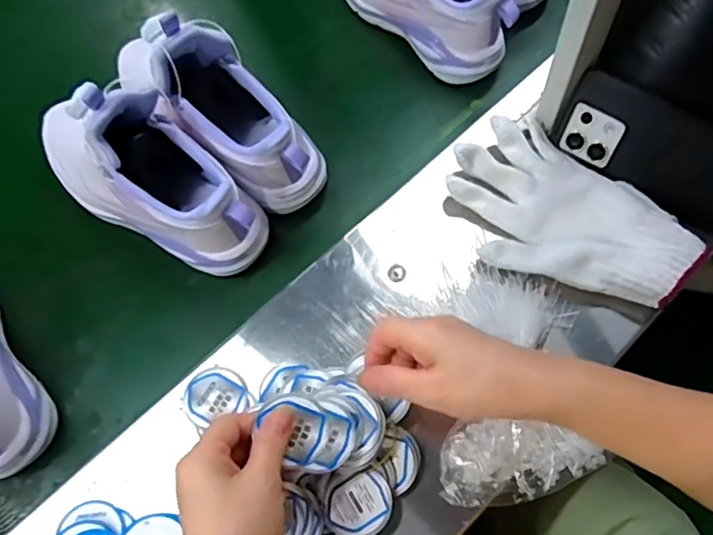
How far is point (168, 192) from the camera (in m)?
0.418
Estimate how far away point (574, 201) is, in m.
0.456
